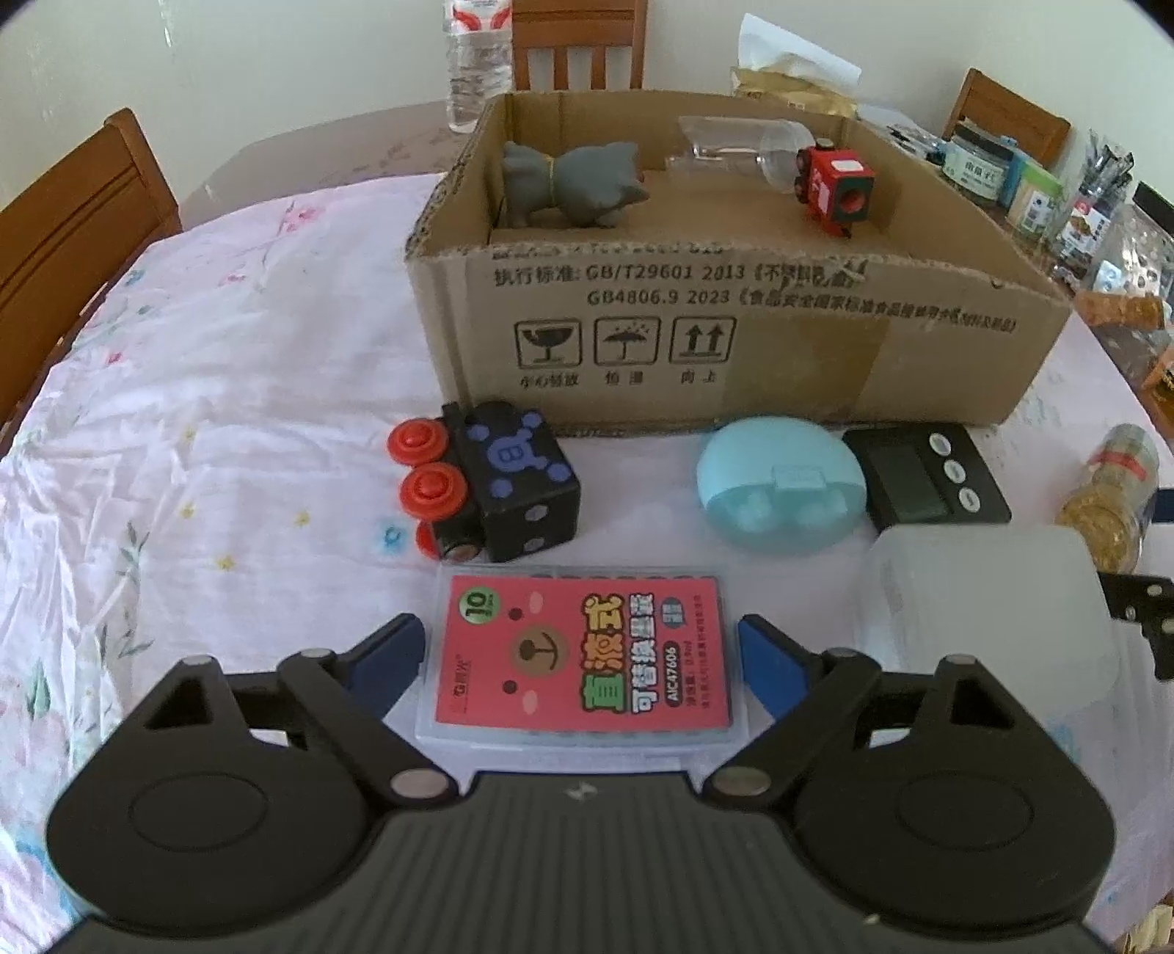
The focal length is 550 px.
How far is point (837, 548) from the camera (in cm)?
17.3
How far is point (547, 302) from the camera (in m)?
0.15
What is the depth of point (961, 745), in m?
0.06
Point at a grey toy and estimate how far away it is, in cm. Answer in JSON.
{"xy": [588, 183], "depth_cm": 23.4}
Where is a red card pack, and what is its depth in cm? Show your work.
Location: (536, 654)
Opposite edges: (439, 652), (725, 655)
Size in pixels = sqrt((725 - 439)**2 + (655 - 652)**2) = 286 px
Real size ~ 8.0 cm
Distance = focal length * real size / size in pixels = 550 * 8.0 / 286 = 15.4 cm
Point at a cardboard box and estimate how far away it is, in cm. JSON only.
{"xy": [719, 306], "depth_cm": 15.4}
